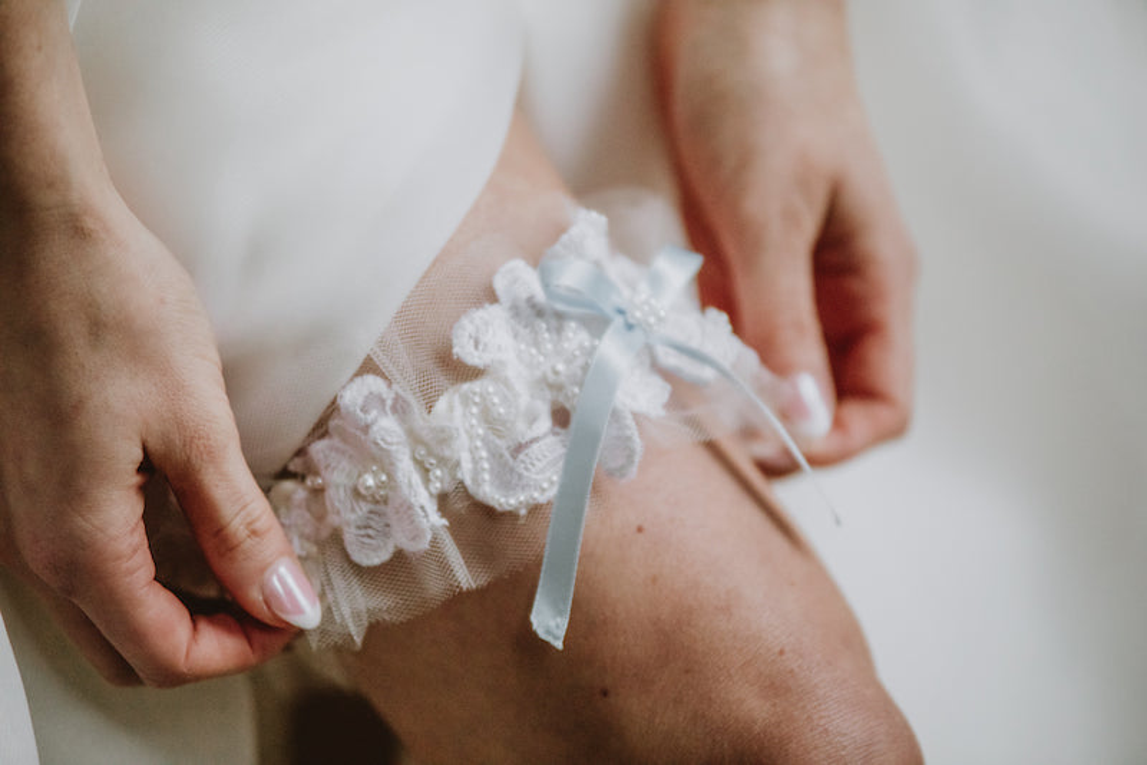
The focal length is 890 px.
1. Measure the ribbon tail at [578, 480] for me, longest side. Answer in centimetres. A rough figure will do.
About 7 centimetres, I think.
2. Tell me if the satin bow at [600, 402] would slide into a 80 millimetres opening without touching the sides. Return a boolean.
True
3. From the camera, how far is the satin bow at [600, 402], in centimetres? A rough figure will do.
Estimated at 20 centimetres.
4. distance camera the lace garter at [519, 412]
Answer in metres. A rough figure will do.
0.20 metres, roughly.
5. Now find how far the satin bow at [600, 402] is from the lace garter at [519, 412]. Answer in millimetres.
My estimate is 18 millimetres.
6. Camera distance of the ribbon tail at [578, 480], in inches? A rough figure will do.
8 inches from the camera.
